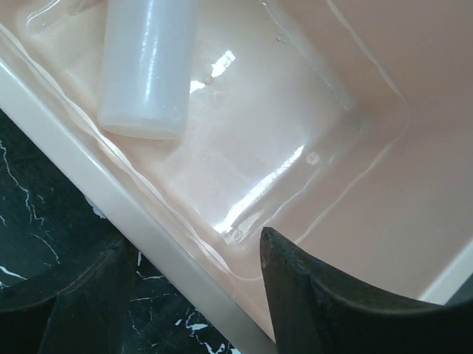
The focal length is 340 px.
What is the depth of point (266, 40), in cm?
26.9
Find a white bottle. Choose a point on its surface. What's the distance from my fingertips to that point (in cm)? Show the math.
Where the fingertips would meet: at (197, 231), depth ≈ 14.9 cm
White bottle: at (150, 25), depth ≈ 20.7 cm
Forward = object depth − fingertip depth = 20.7 − 14.9 = 5.8 cm
Right of the fingertips ≈ -3.0 cm
Down from the fingertips ≈ -11.9 cm
Distance = √(forward² + right² + down²) = √(5.8² + (-3.0)² + (-11.9)²) = 13.6 cm
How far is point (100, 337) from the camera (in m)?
0.093
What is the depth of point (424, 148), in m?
0.214
